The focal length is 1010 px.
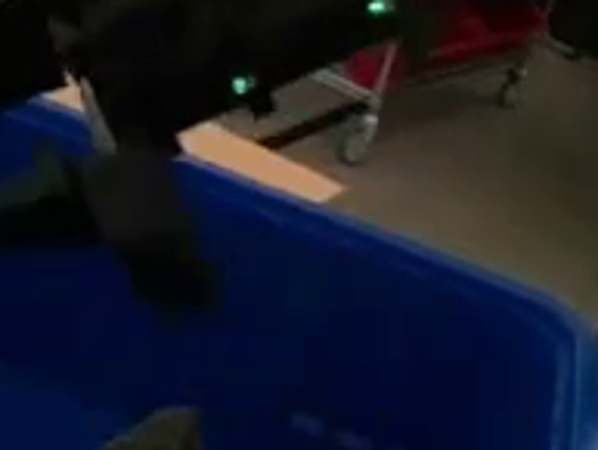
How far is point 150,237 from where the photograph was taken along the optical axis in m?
0.335

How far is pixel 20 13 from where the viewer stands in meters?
0.401

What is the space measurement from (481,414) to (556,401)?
0.308 feet

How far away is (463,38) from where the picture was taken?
10.907ft

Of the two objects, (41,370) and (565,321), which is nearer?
(565,321)

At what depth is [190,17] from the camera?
355 mm

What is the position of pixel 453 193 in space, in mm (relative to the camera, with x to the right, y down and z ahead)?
(460, -89, 2960)

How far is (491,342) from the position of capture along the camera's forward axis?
1.936ft

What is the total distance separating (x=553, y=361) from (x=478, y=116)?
309.7cm

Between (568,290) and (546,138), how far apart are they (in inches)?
42.59

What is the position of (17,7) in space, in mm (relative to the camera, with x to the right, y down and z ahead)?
(-109, -84, 399)

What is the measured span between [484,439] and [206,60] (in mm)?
330

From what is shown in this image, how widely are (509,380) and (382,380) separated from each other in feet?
0.267

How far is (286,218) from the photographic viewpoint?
602mm

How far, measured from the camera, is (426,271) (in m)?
0.589

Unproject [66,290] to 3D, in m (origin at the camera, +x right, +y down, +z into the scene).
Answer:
(-0.151, 0.043, 0.660)

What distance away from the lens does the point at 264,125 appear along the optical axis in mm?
3109

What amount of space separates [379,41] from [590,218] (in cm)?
277.2

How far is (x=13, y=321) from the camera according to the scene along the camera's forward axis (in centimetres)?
67.9

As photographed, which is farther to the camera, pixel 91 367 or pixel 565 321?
pixel 91 367
